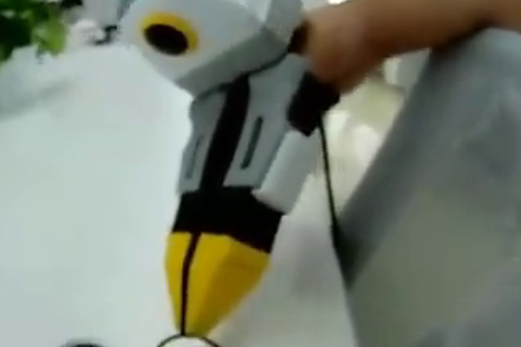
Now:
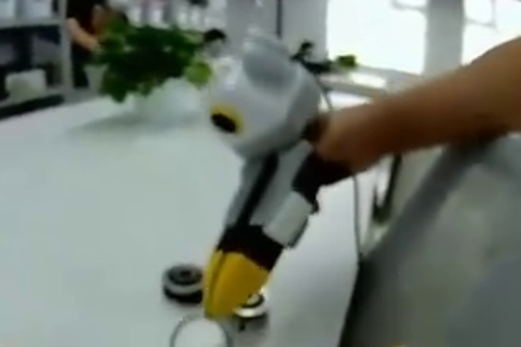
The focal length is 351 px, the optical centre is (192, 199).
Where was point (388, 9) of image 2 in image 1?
out of view
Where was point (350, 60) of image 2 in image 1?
hidden
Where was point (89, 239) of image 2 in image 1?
out of view
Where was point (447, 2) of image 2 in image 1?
out of view
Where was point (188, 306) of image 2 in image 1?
out of view
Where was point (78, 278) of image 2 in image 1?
out of view
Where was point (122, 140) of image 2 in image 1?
out of view
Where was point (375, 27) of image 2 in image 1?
out of view
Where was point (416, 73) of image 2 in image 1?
hidden
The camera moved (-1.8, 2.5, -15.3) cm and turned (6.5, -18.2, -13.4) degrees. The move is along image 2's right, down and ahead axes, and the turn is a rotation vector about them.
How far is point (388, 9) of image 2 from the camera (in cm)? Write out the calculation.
Match in image 1: out of view, so can't triangulate
Estimated depth ≈ 387.2 cm
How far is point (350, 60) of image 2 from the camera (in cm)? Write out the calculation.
Match in image 1: hidden, so can't triangulate
Estimated depth ≈ 372.9 cm
